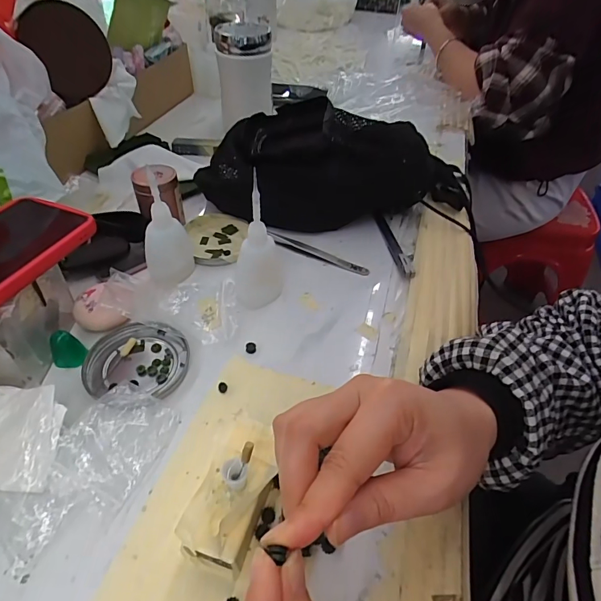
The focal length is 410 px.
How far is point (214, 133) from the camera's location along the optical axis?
697 mm

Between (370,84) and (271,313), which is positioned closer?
(271,313)

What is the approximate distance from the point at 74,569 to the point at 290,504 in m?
0.153

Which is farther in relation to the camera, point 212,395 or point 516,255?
point 516,255

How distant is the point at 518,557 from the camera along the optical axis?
0.349 m

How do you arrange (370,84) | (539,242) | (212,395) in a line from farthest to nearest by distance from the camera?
(539,242) > (370,84) > (212,395)

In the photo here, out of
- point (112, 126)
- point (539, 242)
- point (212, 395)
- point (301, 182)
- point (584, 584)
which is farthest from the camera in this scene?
point (539, 242)

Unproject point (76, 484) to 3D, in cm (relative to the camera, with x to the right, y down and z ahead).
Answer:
(-13.8, 11.4, 25.5)

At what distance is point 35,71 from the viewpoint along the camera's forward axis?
1.392ft

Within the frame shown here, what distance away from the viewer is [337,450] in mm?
182

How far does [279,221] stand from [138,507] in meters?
0.311

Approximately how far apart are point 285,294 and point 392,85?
1.461 feet

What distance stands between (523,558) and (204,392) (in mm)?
297

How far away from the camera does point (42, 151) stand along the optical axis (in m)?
0.428

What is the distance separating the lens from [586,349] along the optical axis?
12.79 inches

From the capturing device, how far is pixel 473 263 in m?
0.441

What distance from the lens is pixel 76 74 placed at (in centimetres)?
52.3

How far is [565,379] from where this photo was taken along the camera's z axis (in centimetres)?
28.8

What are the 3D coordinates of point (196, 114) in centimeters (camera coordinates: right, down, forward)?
(-17.3, -30.9, 68.6)

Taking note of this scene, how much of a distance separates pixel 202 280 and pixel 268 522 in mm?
230

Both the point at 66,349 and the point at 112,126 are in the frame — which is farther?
the point at 112,126

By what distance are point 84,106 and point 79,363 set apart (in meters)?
0.351

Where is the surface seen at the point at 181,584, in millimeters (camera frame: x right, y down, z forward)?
(-67, 160, 232)
